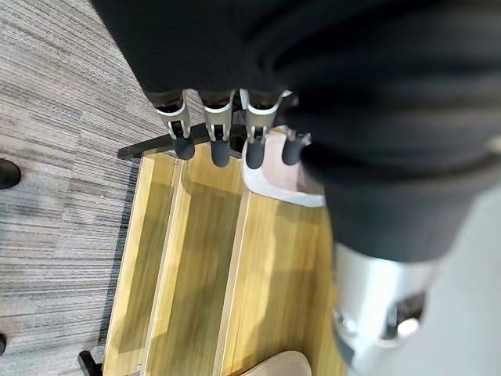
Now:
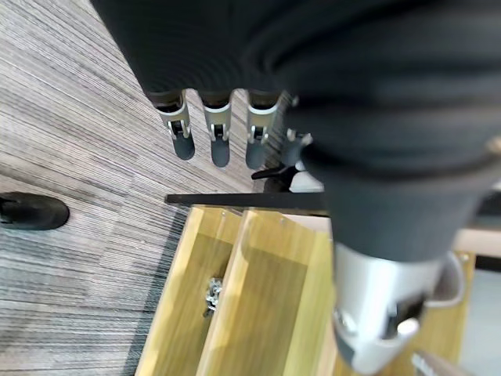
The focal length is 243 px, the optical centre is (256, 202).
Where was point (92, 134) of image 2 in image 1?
[28, 92]
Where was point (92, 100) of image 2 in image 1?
[22, 57]
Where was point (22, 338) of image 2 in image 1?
[1, 289]
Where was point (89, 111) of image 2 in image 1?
[21, 69]
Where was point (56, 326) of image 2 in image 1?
[31, 276]
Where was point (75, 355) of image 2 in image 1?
[55, 300]
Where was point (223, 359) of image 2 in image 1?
[181, 278]
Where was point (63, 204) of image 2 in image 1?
[13, 164]
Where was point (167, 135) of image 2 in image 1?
[110, 90]
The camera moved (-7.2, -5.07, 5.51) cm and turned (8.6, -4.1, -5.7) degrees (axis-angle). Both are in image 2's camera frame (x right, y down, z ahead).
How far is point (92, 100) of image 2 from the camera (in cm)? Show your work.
Same point in image 1: (22, 57)
Lens distortion: too large to triangulate
Depth by eye ~ 49.5 cm
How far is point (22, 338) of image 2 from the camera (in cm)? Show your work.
Same point in image 1: (1, 289)
Lens distortion: too large to triangulate
Depth by eye ~ 43.3 cm
